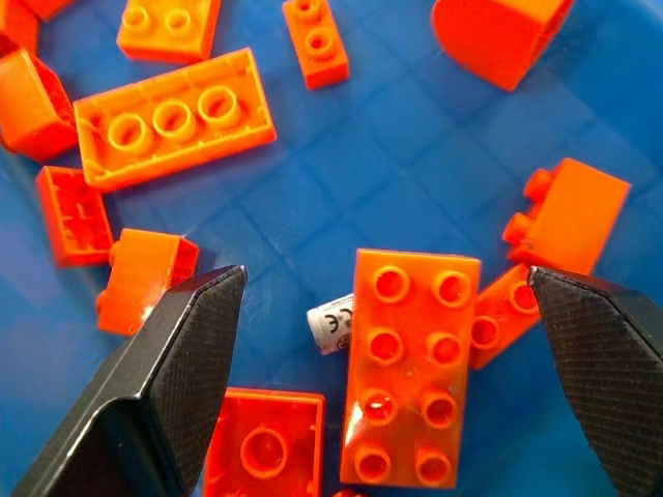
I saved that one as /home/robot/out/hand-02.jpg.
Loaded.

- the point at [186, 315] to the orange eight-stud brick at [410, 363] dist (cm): 5.6
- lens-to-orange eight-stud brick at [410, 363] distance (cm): 10.0
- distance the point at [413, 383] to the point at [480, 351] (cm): 2.5
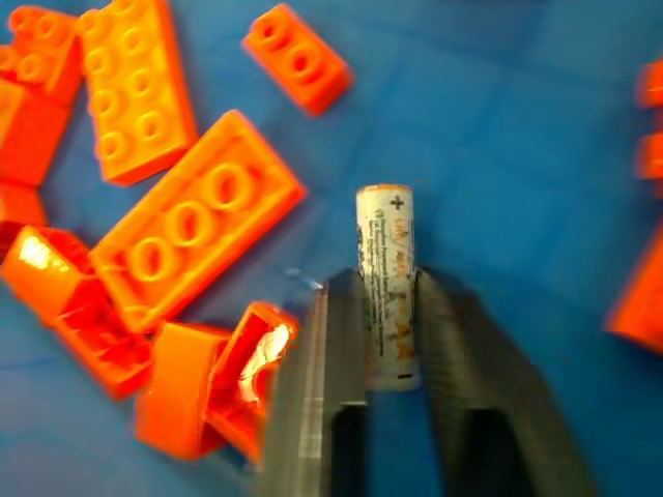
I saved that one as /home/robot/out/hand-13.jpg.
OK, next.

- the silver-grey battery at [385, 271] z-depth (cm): 9.5
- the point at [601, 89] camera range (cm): 10.4
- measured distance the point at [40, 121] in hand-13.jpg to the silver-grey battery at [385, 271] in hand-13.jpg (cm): 14.1
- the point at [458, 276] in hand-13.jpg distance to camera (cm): 10.7
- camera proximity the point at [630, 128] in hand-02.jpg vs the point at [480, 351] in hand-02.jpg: point at [480, 351] in hand-02.jpg
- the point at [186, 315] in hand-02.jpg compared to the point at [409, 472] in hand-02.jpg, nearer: point at [186, 315] in hand-02.jpg
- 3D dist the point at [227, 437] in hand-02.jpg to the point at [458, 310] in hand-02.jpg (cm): 6.9
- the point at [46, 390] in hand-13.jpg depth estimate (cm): 12.7
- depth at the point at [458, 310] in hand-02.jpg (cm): 10.1
